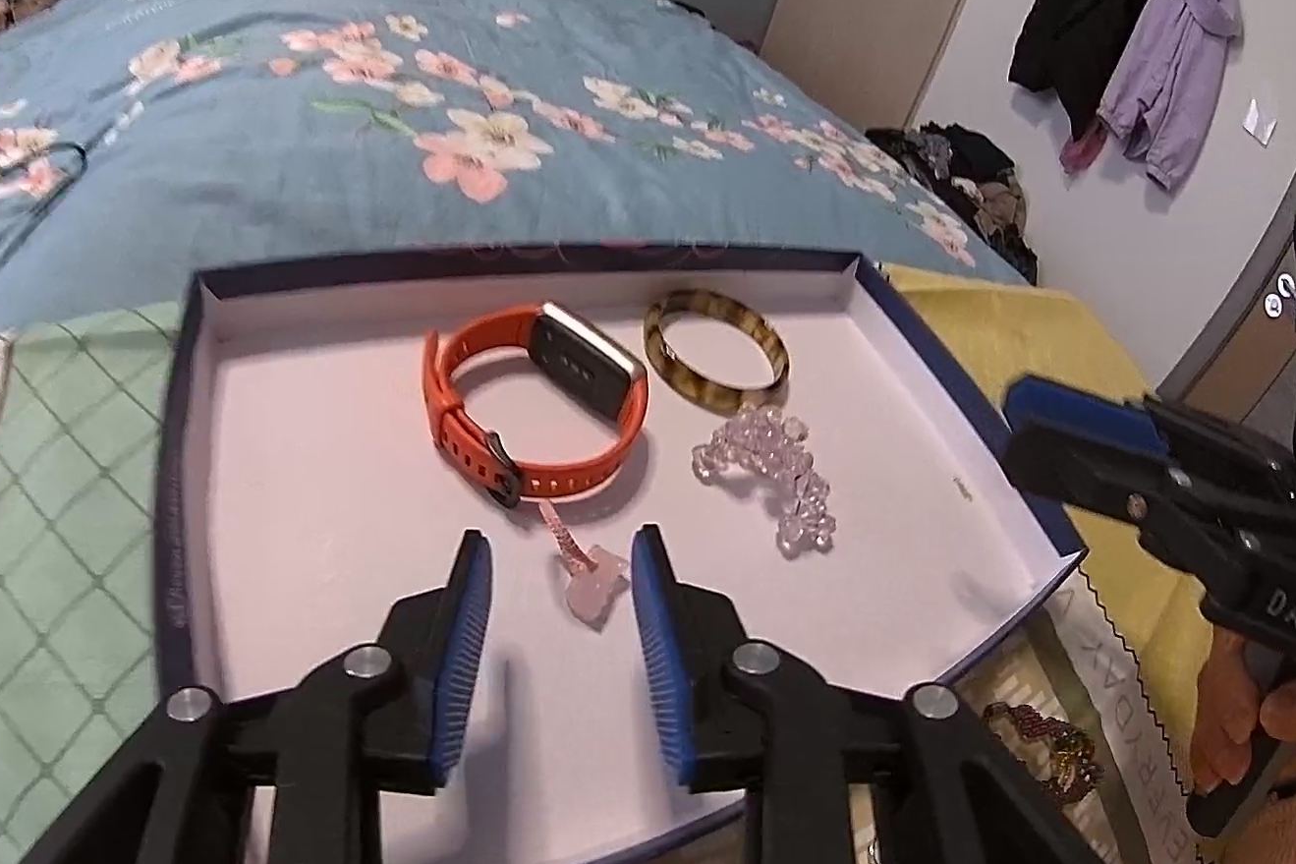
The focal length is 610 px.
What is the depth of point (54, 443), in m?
0.15
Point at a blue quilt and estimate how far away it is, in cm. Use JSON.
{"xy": [277, 84], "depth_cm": 43.0}
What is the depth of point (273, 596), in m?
0.14
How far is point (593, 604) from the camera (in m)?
0.16
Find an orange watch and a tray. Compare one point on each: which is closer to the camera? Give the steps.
Orange watch: at (593, 368), depth ~ 19.3 cm
Tray: at (309, 501), depth ~ 16.0 cm
Compare the depths: 16.0 < 19.3
Answer: tray
